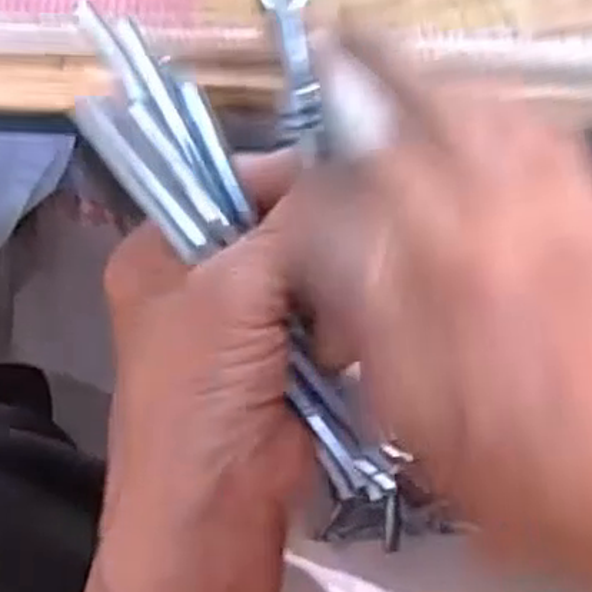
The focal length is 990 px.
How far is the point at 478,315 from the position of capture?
23.3 centimetres

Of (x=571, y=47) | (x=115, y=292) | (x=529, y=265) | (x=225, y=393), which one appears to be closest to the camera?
(x=529, y=265)

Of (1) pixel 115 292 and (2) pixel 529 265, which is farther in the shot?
(1) pixel 115 292

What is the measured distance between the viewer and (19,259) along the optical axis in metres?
0.591

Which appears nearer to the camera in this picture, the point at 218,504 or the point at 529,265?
the point at 529,265

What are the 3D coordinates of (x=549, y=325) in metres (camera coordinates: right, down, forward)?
(0.059, 0.007, 0.235)

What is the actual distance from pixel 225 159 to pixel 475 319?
3.95 inches

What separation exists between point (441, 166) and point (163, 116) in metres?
0.084

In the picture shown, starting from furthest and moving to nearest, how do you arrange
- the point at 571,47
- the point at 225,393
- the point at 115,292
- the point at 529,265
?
the point at 571,47
the point at 115,292
the point at 225,393
the point at 529,265

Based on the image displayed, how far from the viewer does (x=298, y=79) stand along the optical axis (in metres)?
0.288

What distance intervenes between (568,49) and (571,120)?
2.58 inches

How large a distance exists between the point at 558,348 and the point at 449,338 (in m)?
0.025

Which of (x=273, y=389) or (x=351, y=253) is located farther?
(x=273, y=389)

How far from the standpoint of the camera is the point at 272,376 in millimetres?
278

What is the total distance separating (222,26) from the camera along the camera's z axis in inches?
13.76

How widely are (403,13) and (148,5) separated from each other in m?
0.093

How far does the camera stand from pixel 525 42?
34.6 cm

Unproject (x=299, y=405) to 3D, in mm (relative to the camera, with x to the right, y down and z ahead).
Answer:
(1, 33, 299)

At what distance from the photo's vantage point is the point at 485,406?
22.7 centimetres

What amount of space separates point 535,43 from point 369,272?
0.487 feet

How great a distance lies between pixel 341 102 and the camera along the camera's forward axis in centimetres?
28.0

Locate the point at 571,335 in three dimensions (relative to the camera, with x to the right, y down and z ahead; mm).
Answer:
(65, 9, 238)

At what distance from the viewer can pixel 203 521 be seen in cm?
27.3
